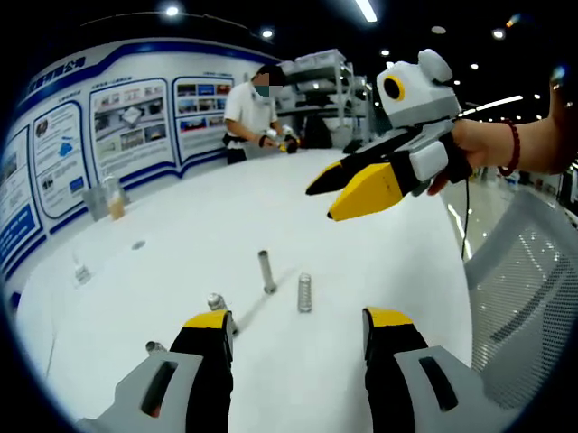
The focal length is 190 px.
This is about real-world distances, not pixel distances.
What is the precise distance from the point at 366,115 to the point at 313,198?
10.622 feet

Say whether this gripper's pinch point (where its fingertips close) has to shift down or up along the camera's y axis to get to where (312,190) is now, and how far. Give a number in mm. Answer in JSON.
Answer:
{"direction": "up", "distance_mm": 89}

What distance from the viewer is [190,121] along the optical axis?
1807 millimetres

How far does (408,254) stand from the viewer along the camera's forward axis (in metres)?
0.261

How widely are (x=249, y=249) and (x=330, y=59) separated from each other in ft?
8.086

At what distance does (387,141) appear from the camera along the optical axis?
16.5 centimetres

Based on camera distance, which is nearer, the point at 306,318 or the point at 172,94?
the point at 306,318

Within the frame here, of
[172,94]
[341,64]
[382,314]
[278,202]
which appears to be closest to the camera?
[382,314]

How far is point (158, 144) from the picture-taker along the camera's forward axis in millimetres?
1577

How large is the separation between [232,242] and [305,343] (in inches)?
9.12

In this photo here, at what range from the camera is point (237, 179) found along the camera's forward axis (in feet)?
2.606

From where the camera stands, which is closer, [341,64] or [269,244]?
[269,244]

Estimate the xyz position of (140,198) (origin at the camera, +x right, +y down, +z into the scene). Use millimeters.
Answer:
(-1645, -250, 1558)

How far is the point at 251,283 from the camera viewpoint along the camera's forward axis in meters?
0.240

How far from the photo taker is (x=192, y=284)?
237mm

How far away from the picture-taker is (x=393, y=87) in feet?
0.422

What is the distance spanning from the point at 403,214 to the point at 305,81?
2851mm

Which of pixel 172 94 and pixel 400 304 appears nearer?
pixel 400 304

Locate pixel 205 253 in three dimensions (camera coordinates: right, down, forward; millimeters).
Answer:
(-155, 57, 306)

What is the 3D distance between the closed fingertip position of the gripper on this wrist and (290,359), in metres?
0.074

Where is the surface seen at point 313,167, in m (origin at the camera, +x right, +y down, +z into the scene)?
(0.097, -0.264, 0.909)

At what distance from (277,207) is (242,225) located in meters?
0.111

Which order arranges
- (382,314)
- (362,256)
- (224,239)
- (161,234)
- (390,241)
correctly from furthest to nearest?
(161,234) → (224,239) → (390,241) → (362,256) → (382,314)

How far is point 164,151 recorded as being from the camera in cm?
166.9

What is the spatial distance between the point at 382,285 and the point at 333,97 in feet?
12.317

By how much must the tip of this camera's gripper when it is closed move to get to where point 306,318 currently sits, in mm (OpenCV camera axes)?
(10, 46, 70)

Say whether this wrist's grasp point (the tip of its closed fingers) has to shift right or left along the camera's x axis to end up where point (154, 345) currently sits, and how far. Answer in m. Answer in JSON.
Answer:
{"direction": "left", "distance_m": 0.111}
